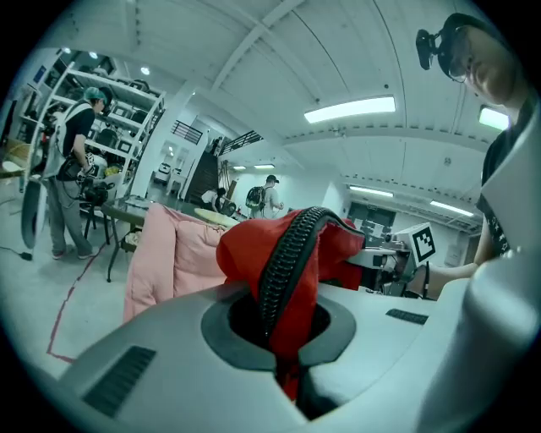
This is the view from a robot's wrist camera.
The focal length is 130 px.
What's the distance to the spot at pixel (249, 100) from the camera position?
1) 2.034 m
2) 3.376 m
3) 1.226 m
1
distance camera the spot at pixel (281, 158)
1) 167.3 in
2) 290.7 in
1
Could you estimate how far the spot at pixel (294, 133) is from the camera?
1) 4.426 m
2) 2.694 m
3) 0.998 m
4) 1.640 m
2
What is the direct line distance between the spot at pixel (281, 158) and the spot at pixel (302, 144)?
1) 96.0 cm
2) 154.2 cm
2
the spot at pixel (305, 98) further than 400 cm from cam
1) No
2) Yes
1
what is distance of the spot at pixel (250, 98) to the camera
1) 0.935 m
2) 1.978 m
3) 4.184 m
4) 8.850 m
2
